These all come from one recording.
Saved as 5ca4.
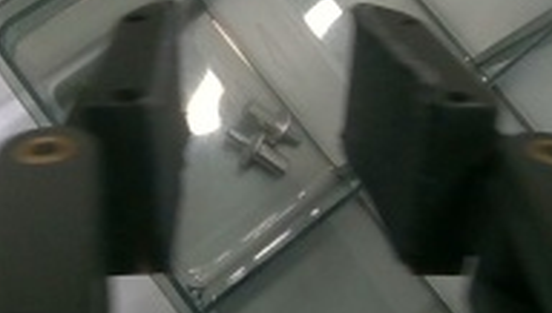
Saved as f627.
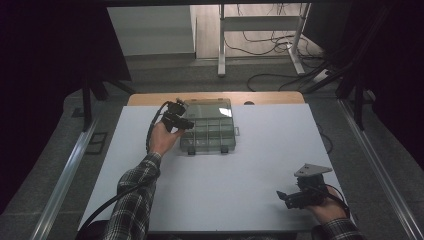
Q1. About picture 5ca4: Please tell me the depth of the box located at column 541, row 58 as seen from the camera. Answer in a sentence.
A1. The range from the camera to the box located at column 541, row 58 is 0.147 m.

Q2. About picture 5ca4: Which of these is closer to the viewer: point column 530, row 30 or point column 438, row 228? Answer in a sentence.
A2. Checking point column 530, row 30 against point column 438, row 228, the one with less depth is point column 438, row 228.

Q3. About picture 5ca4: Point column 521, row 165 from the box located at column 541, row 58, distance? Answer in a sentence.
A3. The segment joining point column 521, row 165 and the box located at column 541, row 58 has a length of 0.078 m.

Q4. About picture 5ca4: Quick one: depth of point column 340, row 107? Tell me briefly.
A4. Point column 340, row 107 sits 0.131 m from the camera.

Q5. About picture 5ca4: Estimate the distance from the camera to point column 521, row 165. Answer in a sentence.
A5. Seen from the camera, point column 521, row 165 lies at a depth of 0.079 m.

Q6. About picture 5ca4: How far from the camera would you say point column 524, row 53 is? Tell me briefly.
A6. The camera depth at point column 524, row 53 is 0.149 m.

